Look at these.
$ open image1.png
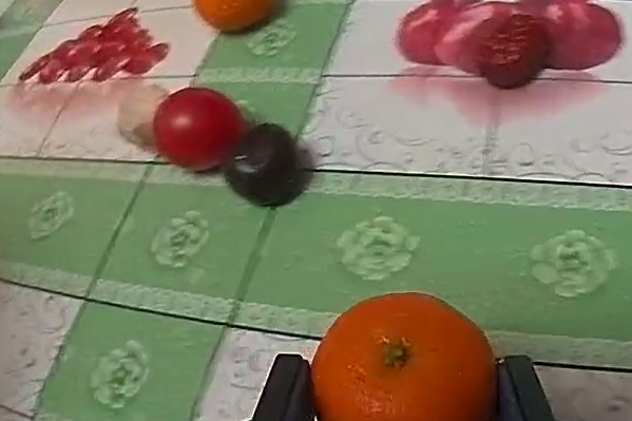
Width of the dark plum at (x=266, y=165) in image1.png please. 2.6 centimeters
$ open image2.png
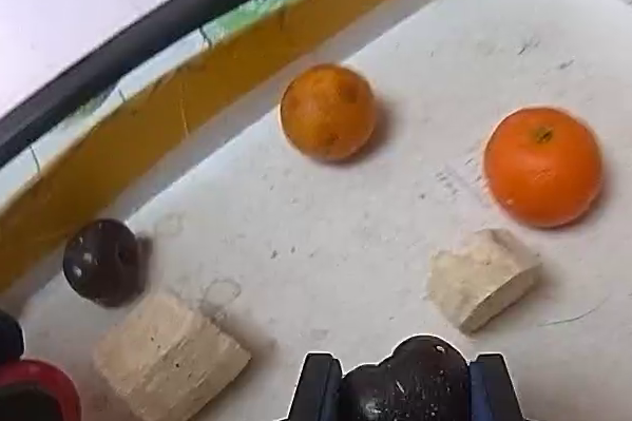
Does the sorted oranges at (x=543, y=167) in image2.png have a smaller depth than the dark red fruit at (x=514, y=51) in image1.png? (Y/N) Y
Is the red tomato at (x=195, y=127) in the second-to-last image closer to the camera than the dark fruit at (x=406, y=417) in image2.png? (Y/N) N
